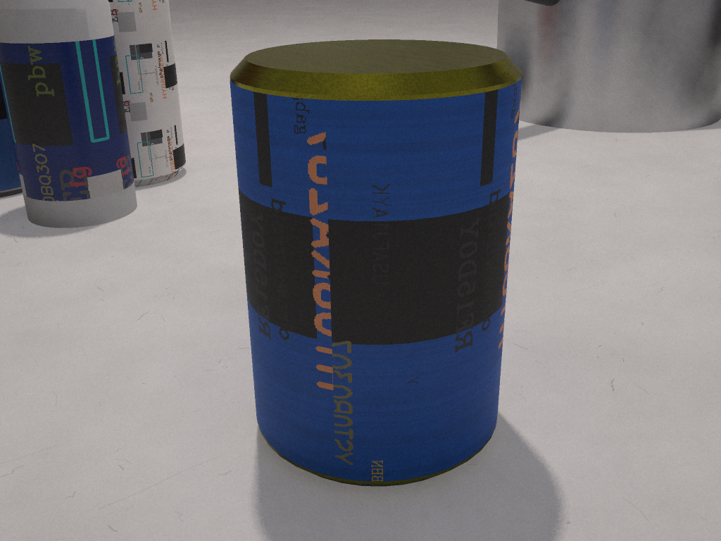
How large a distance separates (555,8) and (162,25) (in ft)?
0.99

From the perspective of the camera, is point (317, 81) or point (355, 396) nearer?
point (317, 81)

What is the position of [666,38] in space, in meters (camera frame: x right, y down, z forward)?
(0.228, -0.173, 0.554)

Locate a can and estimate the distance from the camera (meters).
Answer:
(376, 249), 0.171 meters

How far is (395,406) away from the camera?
18.9cm

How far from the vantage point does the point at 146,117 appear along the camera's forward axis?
448mm

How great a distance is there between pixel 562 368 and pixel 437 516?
0.09 meters

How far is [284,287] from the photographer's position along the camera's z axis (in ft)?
0.60

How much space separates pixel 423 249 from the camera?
6.81 inches

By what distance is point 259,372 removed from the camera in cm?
20.8

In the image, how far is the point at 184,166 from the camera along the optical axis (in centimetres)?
48.6

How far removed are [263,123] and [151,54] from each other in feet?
0.99

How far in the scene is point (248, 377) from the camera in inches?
10.07

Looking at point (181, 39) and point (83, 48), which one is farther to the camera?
point (181, 39)

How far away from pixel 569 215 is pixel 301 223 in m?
0.27

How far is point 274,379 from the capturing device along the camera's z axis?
0.654ft

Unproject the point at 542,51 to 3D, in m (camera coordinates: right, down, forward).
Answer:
(0.144, -0.174, 0.591)

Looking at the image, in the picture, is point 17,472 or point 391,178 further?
point 17,472
